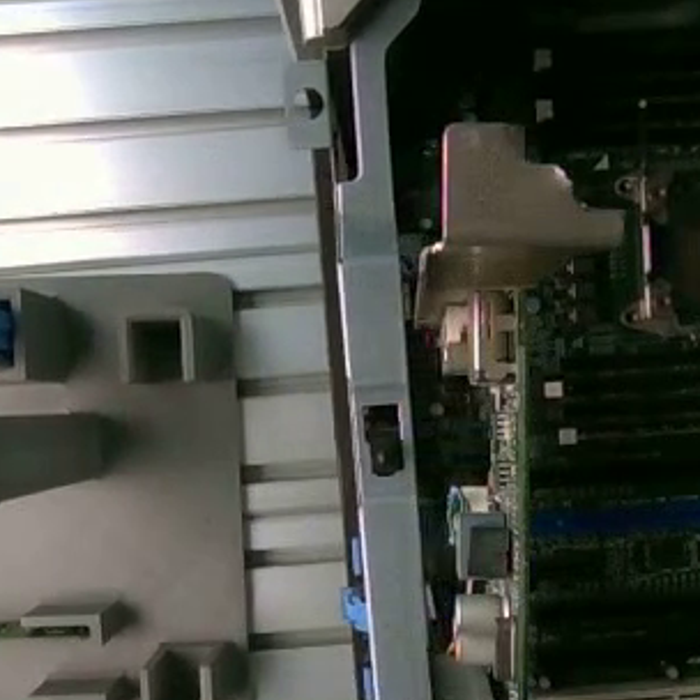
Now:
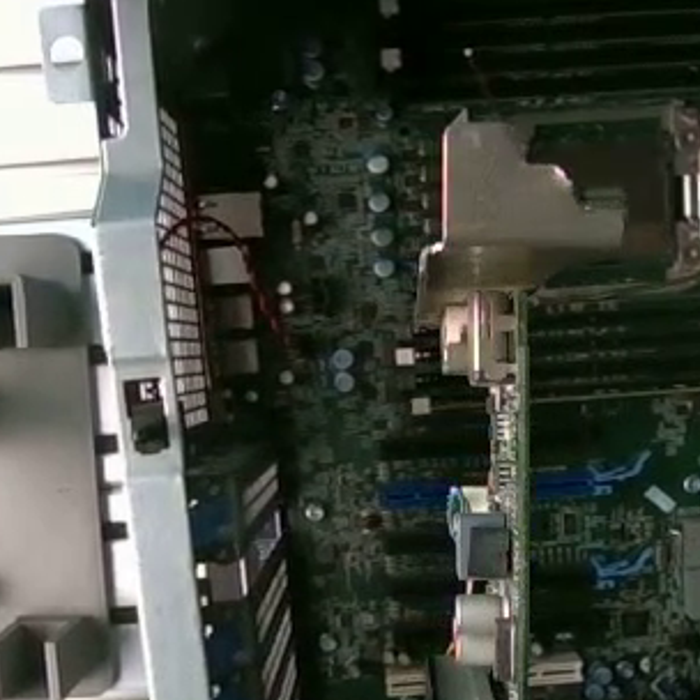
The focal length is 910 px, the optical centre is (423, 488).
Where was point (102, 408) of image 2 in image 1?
[248, 440]
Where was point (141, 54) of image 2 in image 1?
[378, 104]
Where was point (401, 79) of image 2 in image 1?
[551, 128]
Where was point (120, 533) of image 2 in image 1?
[262, 560]
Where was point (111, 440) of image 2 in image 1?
[257, 471]
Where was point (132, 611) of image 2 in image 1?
[275, 637]
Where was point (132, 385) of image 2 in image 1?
[372, 411]
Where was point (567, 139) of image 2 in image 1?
out of view
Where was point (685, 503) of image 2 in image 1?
out of view
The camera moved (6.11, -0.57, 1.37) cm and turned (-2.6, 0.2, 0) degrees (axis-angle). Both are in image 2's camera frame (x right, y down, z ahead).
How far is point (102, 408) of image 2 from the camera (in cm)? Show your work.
In image 1: (248, 440)
Lens distortion: small
Without the rotation = (248, 440) rotated by (2.6, -0.2, 0) degrees = (244, 398)
Parallax in x = 244 − 102 = 142 px
Pixels from centre = 244 − 423 = -179 px
Depth = (focal length × move right − pixels from centre × move ahead) ÷ parallax = (910 × 6.11 − (-179) × 1.37) ÷ 142 = (5560.1 − (-245.23)) ÷ 142 = 5805.33 ÷ 142 = 40.9 cm
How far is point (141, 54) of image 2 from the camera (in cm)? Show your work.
In image 1: (378, 104)
Lens distortion: small
Without the rotation = (378, 104) rotated by (2.6, -0.2, 0) degrees = (374, 54)
Parallax in x = 374 − 141 = 233 px
Pixels from centre = 374 − 423 = -49 px
Depth = (focal length × move right − pixels from centre × move ahead) ÷ parallax = (910 × 6.11 − (-49) × 1.37) ÷ 233 = (5560.1 − (-67.13)) ÷ 233 = 5627.23 ÷ 233 = 24.2 cm
